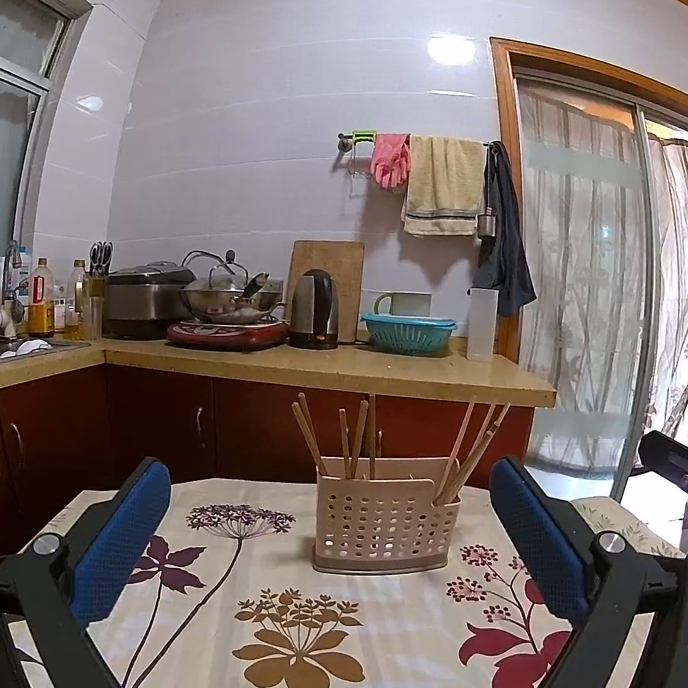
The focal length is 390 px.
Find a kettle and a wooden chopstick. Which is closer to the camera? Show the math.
Kettle: at (315, 296), depth ≈ 108.7 cm
Wooden chopstick: at (298, 411), depth ≈ 39.5 cm
Depths: 39.5 < 108.7
Closer to the camera: wooden chopstick
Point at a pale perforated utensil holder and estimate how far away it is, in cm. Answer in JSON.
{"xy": [385, 524], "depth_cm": 43.3}
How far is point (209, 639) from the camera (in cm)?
30.7
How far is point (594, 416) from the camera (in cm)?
141.1
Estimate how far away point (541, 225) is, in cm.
139.4
